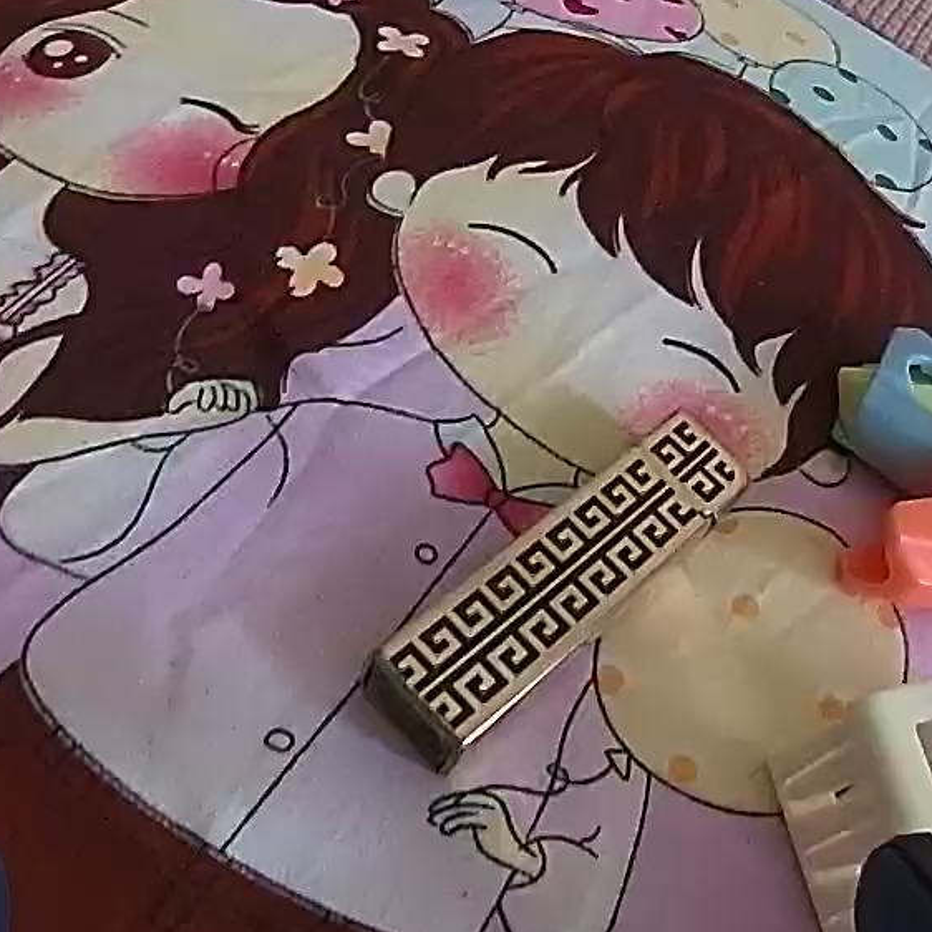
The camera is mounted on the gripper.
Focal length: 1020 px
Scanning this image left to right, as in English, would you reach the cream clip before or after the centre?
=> after
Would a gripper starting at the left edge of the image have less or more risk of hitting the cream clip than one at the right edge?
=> less
